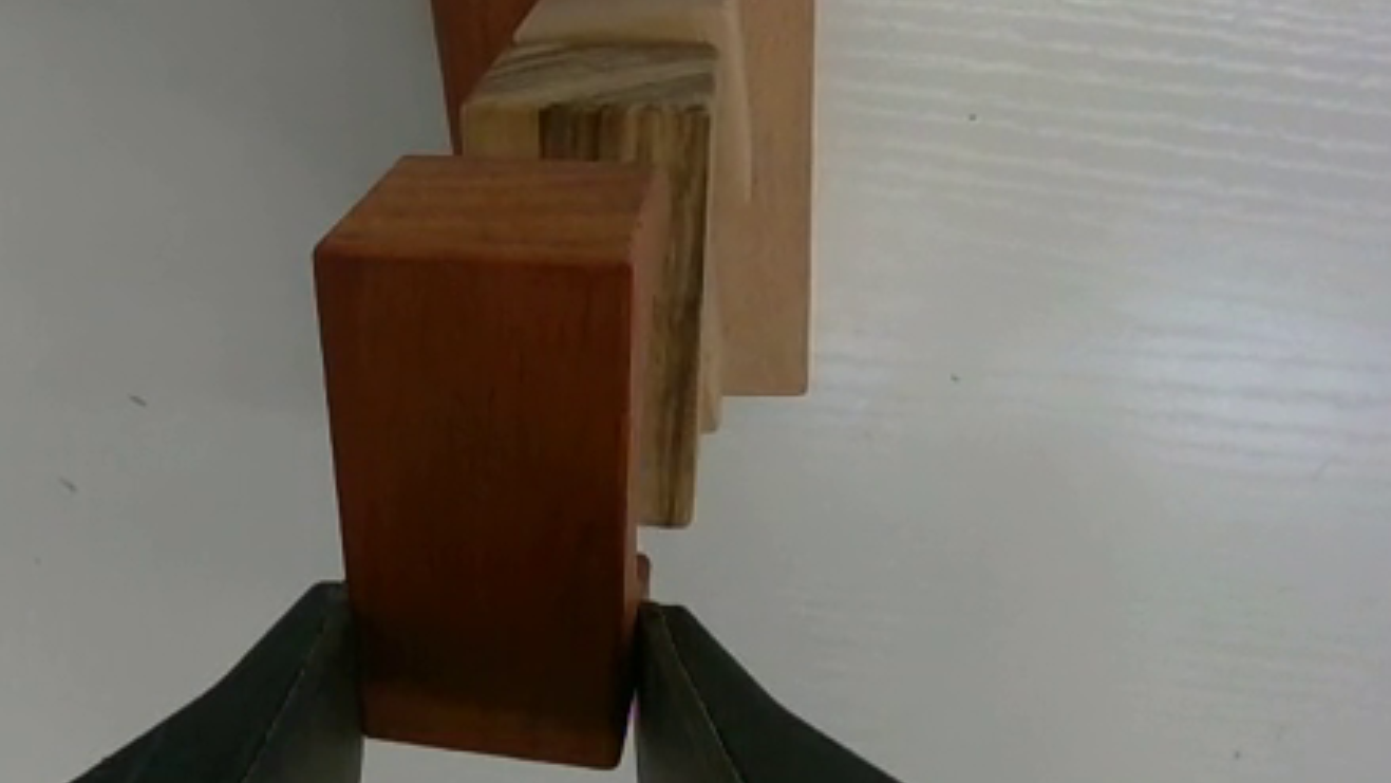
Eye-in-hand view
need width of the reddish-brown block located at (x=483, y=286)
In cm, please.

2.9

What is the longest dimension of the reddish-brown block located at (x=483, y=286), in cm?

6.3

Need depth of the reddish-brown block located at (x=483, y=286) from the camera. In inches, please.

4.3

